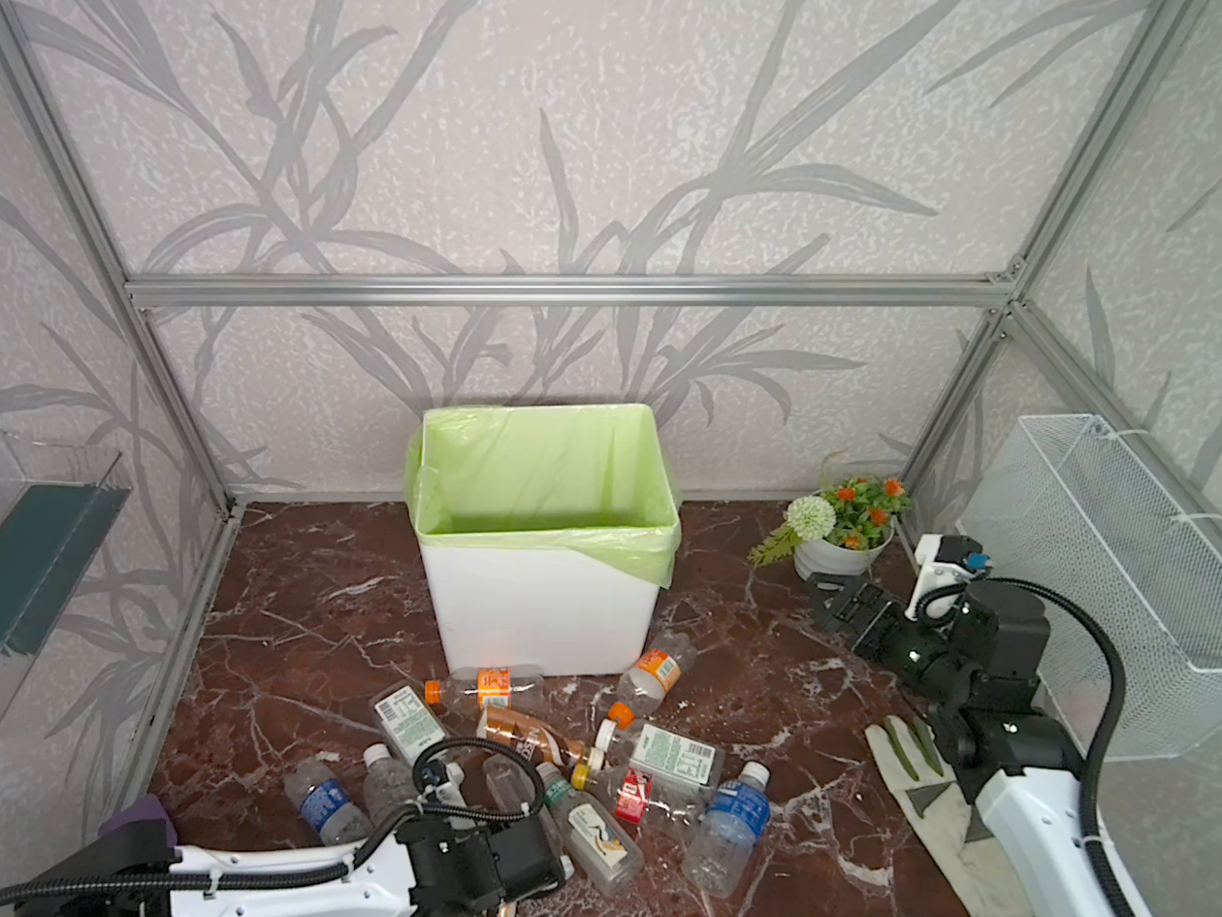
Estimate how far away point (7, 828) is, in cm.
77.7
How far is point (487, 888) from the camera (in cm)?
61.1
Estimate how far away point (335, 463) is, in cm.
122.8
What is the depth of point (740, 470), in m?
1.254
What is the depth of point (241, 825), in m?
0.882
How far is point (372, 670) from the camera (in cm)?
102.7
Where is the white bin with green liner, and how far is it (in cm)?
(549, 535), 76.6 cm
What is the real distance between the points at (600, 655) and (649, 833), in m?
0.237
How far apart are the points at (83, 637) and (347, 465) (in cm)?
48.6
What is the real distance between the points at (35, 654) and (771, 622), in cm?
92.3
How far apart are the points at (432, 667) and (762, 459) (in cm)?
67.4
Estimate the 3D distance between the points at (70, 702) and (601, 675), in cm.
68.7
